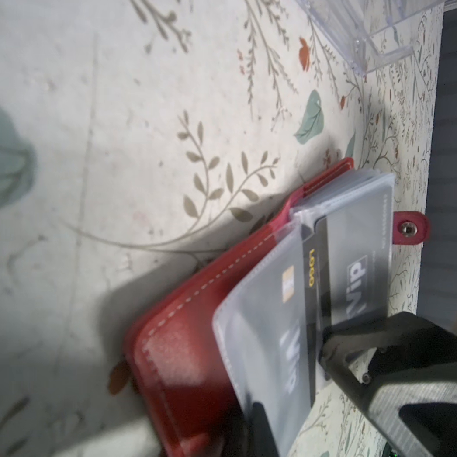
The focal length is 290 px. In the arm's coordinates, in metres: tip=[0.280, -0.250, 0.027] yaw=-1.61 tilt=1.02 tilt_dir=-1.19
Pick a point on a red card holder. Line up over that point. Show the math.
Red card holder: pixel (172, 354)
Going straight down, the gripper lands at: (222, 406)
Offset right in the picture ≈ -0.025 m
Offset up in the picture ≈ 0.029 m
Picture right, in the arm's axes = (cos(yaw), sin(yaw)) = (cos(-1.61), sin(-1.61)) = (-0.039, -0.999)
Picture up, in the arm's axes = (-sin(yaw), cos(yaw)) = (0.999, -0.039)
Move = offset right × picture right + offset up × picture up = -0.025 × (-0.039, -0.999) + 0.029 × (0.999, -0.039) = (0.030, 0.024) m
New position = tip + move = (0.280, -0.250) + (0.030, 0.024) = (0.310, -0.226) m
Length of the move = √(0.030² + 0.024²) = 0.038 m
Lined up before the move (within 0.02 m)? 0.038 ≥ 0.02, so no
